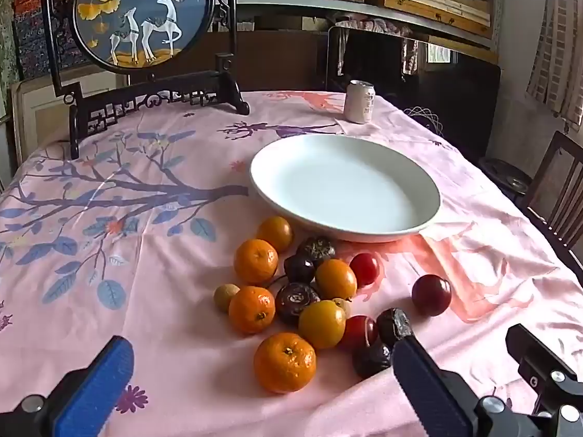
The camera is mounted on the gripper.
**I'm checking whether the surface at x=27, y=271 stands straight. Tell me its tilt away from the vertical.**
90 degrees.

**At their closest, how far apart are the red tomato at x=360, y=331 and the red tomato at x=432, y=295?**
0.058m.

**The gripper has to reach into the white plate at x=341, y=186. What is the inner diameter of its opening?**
0.247m.

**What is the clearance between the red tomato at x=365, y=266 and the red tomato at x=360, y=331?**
0.052m.

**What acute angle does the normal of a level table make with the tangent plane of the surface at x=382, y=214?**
89 degrees.

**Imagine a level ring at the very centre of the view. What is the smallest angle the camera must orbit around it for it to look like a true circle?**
53 degrees.

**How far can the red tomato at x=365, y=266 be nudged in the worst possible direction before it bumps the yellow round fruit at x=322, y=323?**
0.064m.

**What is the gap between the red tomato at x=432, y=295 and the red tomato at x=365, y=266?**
0.036m.

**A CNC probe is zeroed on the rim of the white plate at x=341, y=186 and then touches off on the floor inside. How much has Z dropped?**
0.029m.

